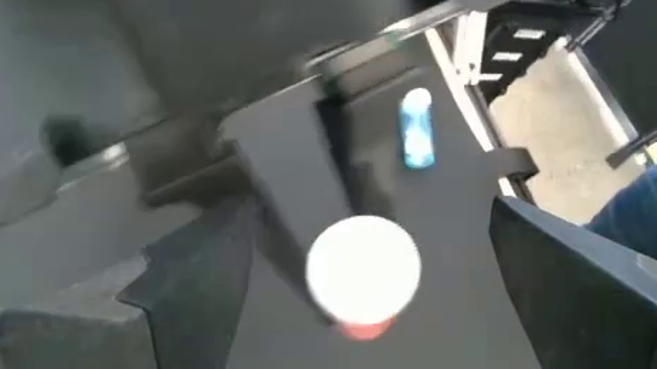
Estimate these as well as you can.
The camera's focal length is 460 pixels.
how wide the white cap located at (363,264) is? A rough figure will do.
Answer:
approx. 3cm
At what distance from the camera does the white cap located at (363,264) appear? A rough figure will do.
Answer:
approx. 12cm
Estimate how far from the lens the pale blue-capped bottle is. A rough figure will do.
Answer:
approx. 37cm
